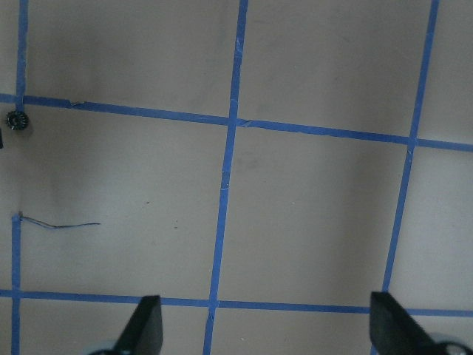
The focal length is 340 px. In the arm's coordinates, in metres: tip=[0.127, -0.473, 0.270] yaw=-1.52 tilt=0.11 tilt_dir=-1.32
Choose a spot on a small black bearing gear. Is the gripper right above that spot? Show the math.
Small black bearing gear: pixel (17, 118)
Spot straight below the gripper: (225, 203)
Error right in the image ≈ -0.238 m
Error up in the image ≈ 0.111 m
Image right, in the arm's axes = (cos(yaw), sin(yaw)) = (cos(-1.52), sin(-1.52)) = (0.051, -0.999)
Image up, in the arm's axes = (-sin(yaw), cos(yaw)) = (0.999, 0.051)
Move = error right * image right + error up * image up = -0.238 * (0.051, -0.999) + 0.111 * (0.999, 0.051) = (0.099, 0.243) m
Target = tip + move = (0.127, -0.473) + (0.099, 0.243) = (0.226, -0.230) m
Distance to move = sqrt(0.099^2 + 0.243^2) = 0.262 m
Lined up (within 0.02 m)? 0.262 >= 0.02, so no
